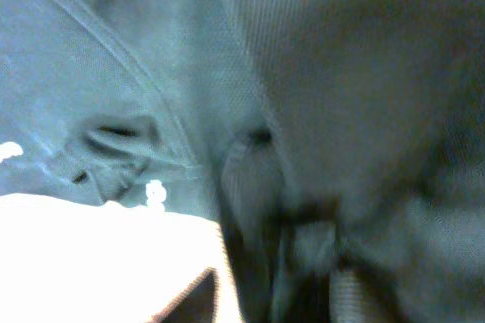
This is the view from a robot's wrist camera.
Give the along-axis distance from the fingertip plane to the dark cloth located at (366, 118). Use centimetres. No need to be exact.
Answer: About 5 cm.
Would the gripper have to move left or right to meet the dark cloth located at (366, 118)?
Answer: Right.
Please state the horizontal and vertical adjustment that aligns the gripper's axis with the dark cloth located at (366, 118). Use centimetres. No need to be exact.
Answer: 3 cm right, then 4 cm up.
